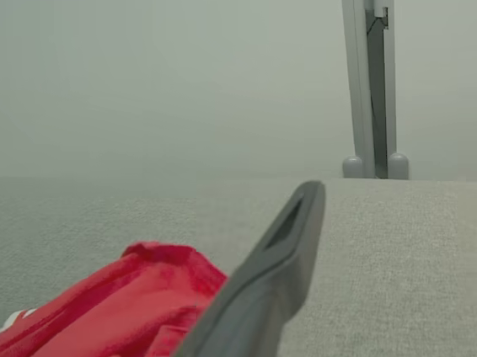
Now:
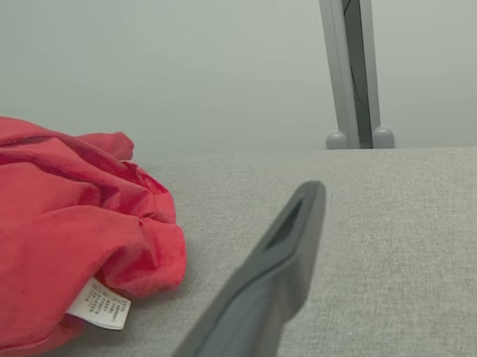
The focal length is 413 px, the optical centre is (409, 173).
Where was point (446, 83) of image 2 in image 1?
[463, 114]
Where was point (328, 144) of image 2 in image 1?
[344, 168]
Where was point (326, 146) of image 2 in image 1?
[343, 170]
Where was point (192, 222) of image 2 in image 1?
[221, 248]
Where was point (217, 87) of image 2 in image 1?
[241, 107]
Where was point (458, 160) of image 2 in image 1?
[476, 197]
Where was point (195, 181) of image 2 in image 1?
[223, 205]
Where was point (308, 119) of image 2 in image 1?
[326, 142]
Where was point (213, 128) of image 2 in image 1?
[234, 146]
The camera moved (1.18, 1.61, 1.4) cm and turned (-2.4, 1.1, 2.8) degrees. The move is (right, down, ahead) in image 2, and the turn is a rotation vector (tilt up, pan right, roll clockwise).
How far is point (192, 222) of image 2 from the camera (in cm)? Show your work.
In image 1: (221, 248)
Lens distortion: small
Corrected for the turn = (221, 248) rotated by (2.4, -1.1, -2.8) degrees = (216, 240)
Parallax in x = 216 - 192 = 24 px
Pixels from centre = 216 - 409 = -193 px
Depth = (focal length * move right - pixels from centre * move ahead) / parallax = (413 * 1.18 - (-193) * 1.4) / 24 = (487.34 - (-270.2)) / 24 = 757.54 / 24 = 31.6 cm
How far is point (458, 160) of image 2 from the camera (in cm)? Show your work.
In image 1: (476, 197)
Lens distortion: small
Corrected for the turn = (476, 197) rotated by (2.4, -1.1, -2.8) degrees = (468, 177)
Parallax in y = 177 - 160 = 17 px
Pixels from centre = 177 - 173 = 4 px
Depth = (focal length * move down - pixels from centre * move ahead) / parallax = (413 * 1.61 - 4 * 1.4) / 17 = (664.93 - 5.6) / 17 = 659.33 / 17 = 38.8 cm
